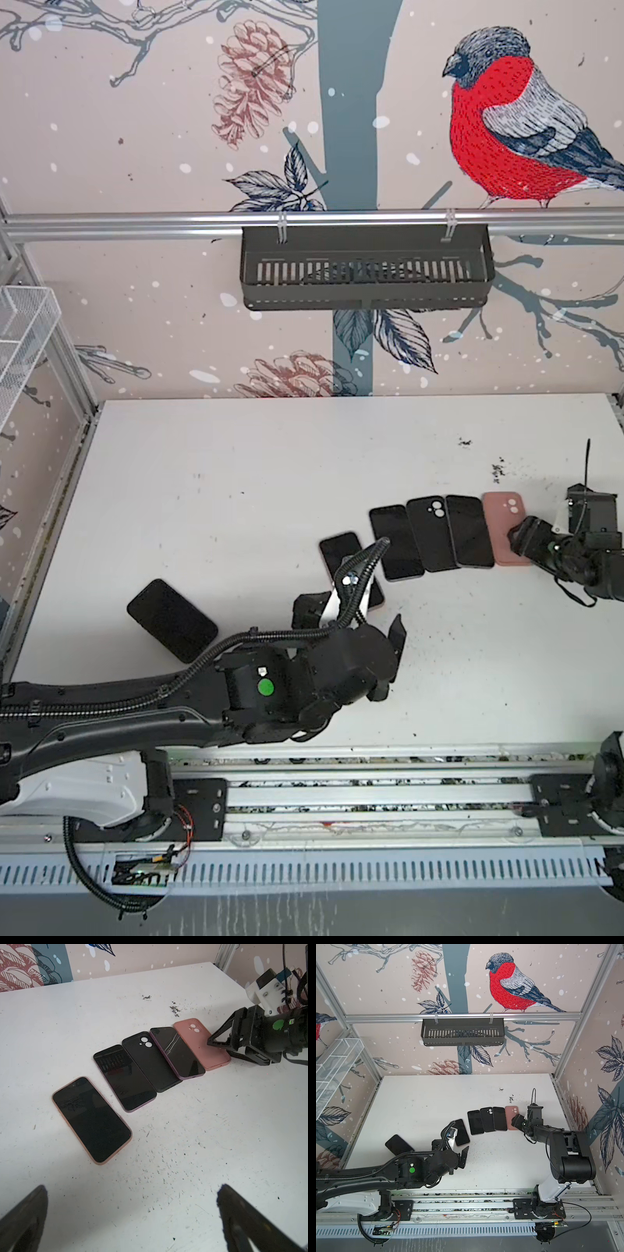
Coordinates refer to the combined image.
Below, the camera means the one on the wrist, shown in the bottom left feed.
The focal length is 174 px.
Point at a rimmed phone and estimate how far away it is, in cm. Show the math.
Location: (91, 1120)
Edge pixels: (69, 1084), (116, 1152)
Apparent size = sqrt((116 - 69)**2 + (1152 - 1084)**2) = 83 px
Physical size ~ 14.6 cm
Depth = focal length * physical size / apparent size = 174 * 14.6 / 83 = 30.6 cm
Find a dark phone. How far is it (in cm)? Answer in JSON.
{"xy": [178, 1056], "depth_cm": 38.6}
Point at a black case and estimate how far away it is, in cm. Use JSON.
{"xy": [150, 1061], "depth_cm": 37.4}
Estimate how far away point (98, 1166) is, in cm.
26.2
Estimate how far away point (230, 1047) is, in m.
0.317
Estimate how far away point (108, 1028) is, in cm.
42.7
